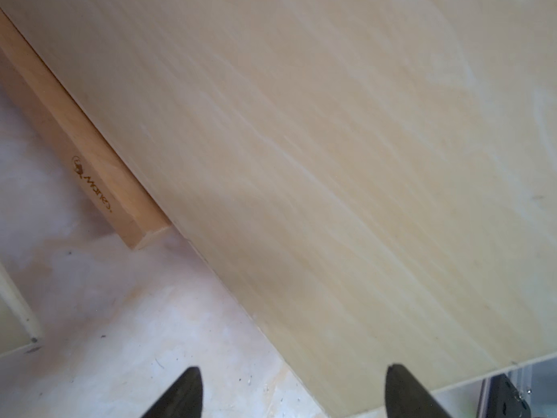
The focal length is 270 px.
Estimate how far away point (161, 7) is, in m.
0.131
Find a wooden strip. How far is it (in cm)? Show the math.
Pixel: (33, 88)
Edge pixels: (31, 123), (68, 93)
Apparent size = √((68 − 31)² + (123 − 93)²) = 48 px
True size ≈ 3.0 cm
Distance = focal length × true size / apparent size = 270 × 3.0 / 48 = 16.9 cm
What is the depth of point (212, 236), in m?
0.160
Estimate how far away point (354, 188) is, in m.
0.118
